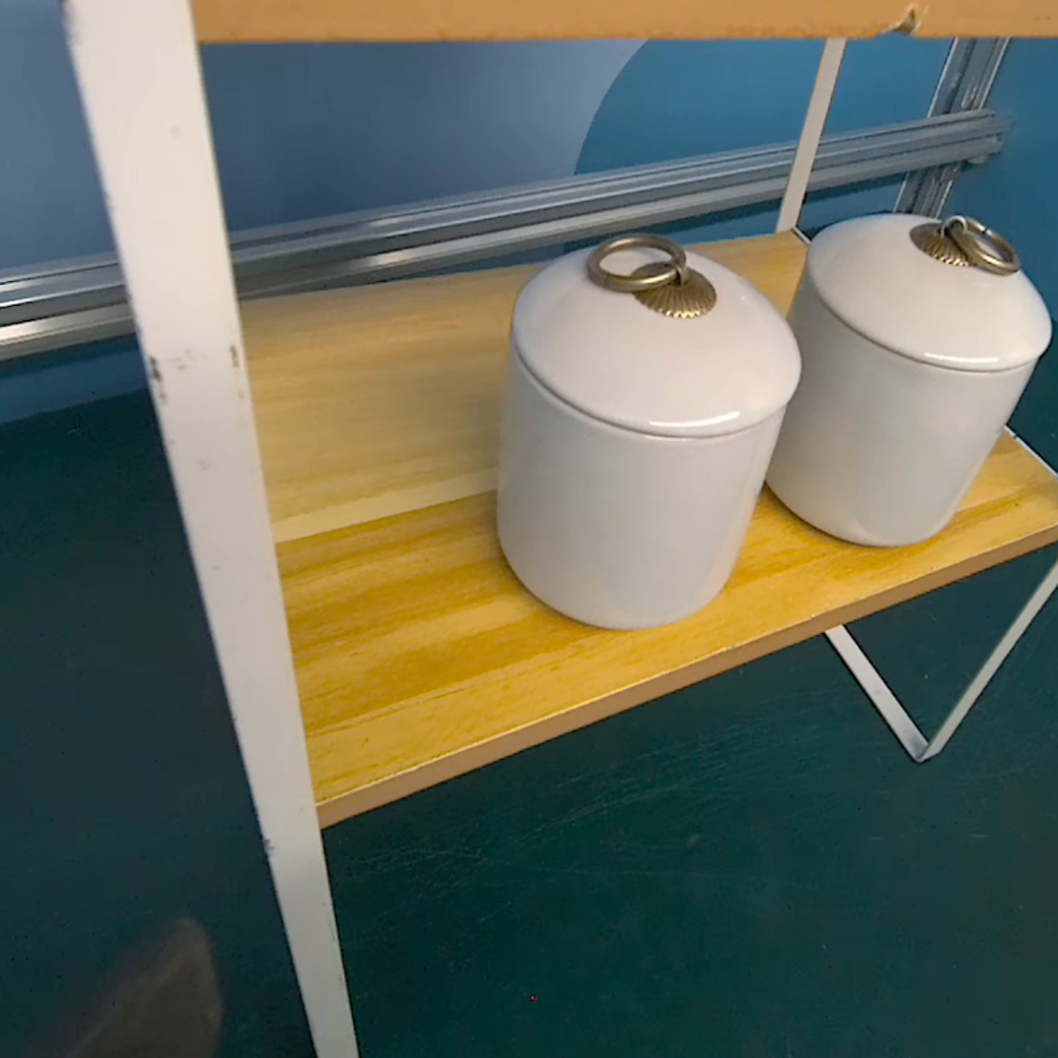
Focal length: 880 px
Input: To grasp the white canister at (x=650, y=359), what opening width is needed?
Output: 2.6 in
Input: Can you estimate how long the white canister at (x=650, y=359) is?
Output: 3.7 in
